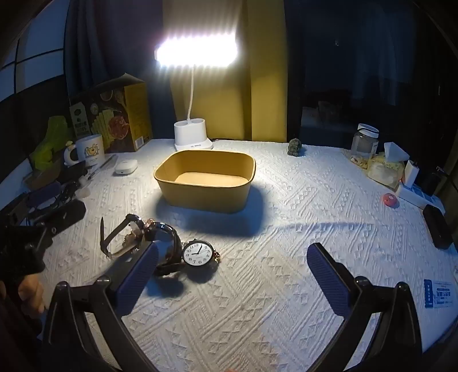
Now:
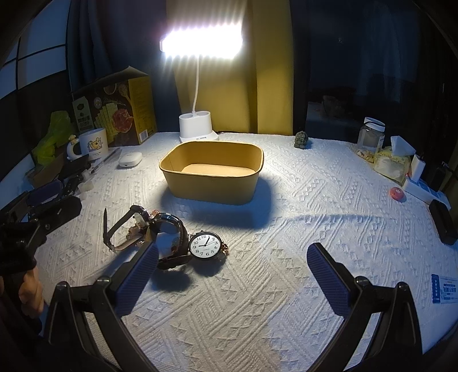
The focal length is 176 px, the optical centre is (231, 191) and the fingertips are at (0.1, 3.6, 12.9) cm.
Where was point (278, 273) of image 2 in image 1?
[268, 280]
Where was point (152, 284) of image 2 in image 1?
[147, 290]
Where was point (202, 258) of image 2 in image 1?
[195, 266]
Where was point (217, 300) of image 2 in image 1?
[209, 305]
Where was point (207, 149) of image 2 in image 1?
[201, 158]
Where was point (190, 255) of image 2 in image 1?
[183, 263]
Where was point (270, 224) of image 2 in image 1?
[261, 233]
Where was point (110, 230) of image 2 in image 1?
[107, 238]
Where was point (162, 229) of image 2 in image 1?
[157, 237]
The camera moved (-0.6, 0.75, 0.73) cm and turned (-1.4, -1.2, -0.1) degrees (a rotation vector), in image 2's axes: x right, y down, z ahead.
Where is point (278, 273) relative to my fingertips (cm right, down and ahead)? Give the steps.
Same point in image 1: (268, 280)
Lens distortion: too large to triangulate
Depth by eye ≈ 17.6 cm
Right of the camera ≈ 5.3 cm
Down from the camera ≈ 9.2 cm
From the fingertips = (right, down, depth) - fingertips = (5.3, 9.2, 17.6) - (0.1, 3.6, 12.9) = (5.2, 5.6, 4.7) cm
Would the fingertips close on that exact spot? no
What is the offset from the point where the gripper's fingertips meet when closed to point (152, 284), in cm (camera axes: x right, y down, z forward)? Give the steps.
Same point in image 1: (147, 290)
Lens distortion: too large to triangulate
Depth by eye ≈ 16.5 cm
Right of the camera ≈ -9.1 cm
Down from the camera ≈ 10.7 cm
From the fingertips = (right, down, depth) - fingertips = (-9.1, 10.7, 16.5) - (0.1, 3.6, 12.9) = (-9.2, 7.1, 3.6) cm
Would the fingertips close on that exact spot? no
